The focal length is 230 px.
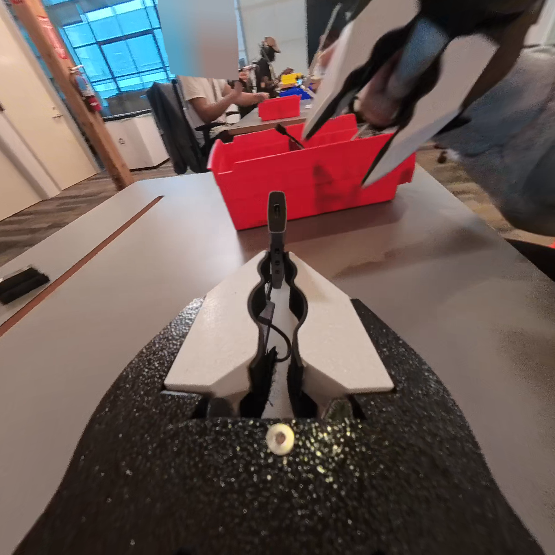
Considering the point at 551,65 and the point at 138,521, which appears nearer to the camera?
the point at 138,521

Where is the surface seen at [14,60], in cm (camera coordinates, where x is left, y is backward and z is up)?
(352.6, -312.6, 291.2)

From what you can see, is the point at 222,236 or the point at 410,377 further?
the point at 222,236

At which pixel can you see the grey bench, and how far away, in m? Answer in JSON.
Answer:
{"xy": [134, 285], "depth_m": 0.307}

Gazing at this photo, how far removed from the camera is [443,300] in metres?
0.220

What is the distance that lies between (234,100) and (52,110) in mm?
3729

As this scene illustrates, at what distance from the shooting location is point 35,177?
10.643 ft

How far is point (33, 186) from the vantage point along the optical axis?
3301mm

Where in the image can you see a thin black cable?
(288, 346)

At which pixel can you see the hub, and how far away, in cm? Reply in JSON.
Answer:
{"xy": [277, 216], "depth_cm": 11.1}

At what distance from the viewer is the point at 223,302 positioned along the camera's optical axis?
0.305 ft

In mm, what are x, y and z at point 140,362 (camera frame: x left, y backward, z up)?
(41, -70, -26)

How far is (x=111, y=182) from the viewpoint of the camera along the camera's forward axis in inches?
141.37

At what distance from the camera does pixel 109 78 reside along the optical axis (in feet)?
14.534

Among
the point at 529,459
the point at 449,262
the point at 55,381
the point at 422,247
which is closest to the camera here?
the point at 529,459

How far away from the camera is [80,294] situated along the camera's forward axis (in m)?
0.309

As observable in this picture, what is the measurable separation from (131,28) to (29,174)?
329.8 cm

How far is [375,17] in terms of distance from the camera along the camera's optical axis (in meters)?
0.132

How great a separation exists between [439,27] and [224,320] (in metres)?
0.219

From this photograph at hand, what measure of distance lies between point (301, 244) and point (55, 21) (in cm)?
649.7
